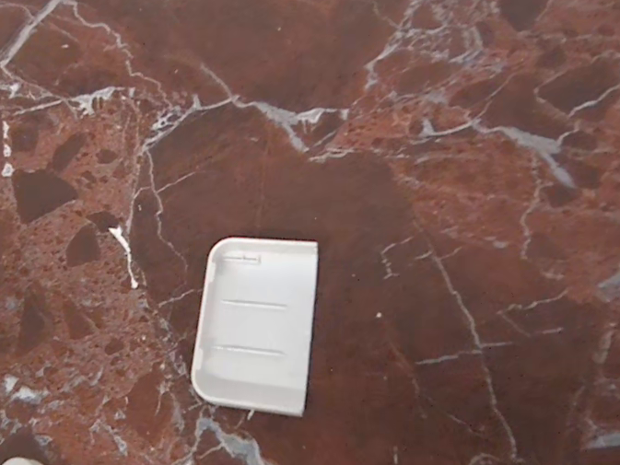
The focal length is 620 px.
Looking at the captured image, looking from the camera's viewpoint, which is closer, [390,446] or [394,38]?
[390,446]

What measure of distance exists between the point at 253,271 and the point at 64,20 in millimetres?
156

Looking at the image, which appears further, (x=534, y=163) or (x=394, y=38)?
(x=394, y=38)

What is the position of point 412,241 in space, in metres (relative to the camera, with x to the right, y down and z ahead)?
(0.032, 0.004, 0.231)

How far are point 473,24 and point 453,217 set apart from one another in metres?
0.077

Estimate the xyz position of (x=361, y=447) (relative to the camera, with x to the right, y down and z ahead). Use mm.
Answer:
(14, 64, 203)

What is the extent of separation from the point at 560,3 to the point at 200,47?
0.136 metres

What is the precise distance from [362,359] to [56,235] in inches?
4.97

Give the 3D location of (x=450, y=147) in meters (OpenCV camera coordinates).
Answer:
(0.046, -0.027, 0.245)

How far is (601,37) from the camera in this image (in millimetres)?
261

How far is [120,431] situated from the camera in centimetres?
20.5

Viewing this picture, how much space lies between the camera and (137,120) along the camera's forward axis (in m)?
0.256

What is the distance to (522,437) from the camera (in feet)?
0.670

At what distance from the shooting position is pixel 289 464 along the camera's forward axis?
0.658 feet

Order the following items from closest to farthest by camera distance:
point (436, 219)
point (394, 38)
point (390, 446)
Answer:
point (390, 446) < point (436, 219) < point (394, 38)

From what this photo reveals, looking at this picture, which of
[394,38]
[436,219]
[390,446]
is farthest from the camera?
[394,38]

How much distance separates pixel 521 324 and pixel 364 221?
59 millimetres

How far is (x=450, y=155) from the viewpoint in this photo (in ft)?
0.801

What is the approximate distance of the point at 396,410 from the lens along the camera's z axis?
0.208m

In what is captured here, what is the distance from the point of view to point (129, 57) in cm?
27.1

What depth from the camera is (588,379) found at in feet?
0.693

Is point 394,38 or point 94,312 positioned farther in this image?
point 394,38

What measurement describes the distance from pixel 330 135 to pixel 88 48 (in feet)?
0.386
